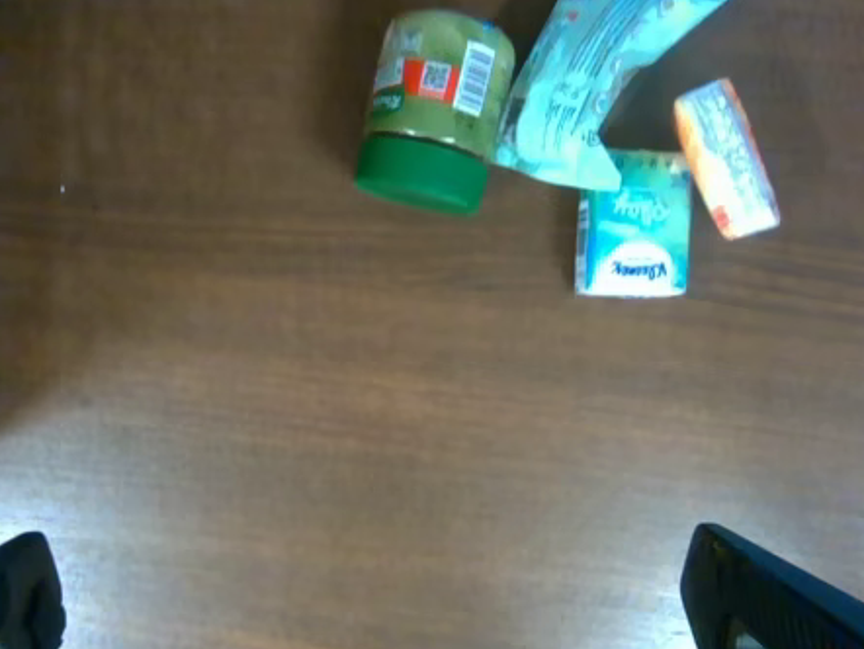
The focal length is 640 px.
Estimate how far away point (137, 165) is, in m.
0.375
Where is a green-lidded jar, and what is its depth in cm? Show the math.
Position in the image: (444, 65)
Edge pixels: (371, 95), (497, 123)
Size in the image = √((497 − 371)² + (123 − 95)²) = 129 px
Real size ≈ 6.3 cm
Distance from the camera = focal length × real size ÷ size in the image = 640 × 6.3 ÷ 129 = 31.3 cm
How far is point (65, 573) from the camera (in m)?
0.397
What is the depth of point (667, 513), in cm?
36.7
